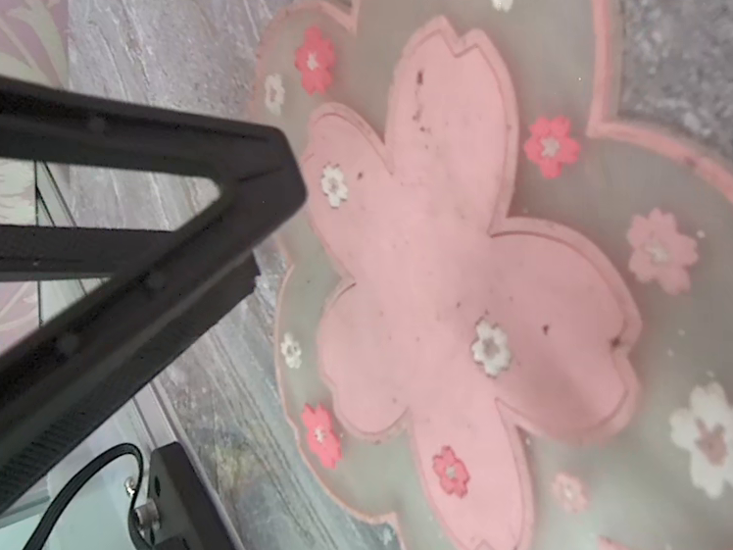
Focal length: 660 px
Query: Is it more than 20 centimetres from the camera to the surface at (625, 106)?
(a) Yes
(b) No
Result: (b) No
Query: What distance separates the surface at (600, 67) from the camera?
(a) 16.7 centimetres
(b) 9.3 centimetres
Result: (b) 9.3 centimetres
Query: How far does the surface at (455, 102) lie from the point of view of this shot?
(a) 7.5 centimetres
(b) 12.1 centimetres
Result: (b) 12.1 centimetres
